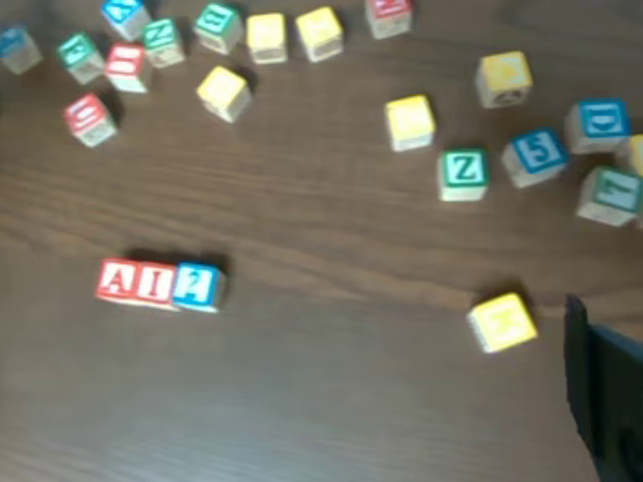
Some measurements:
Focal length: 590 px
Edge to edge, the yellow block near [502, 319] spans 0.036 metres.
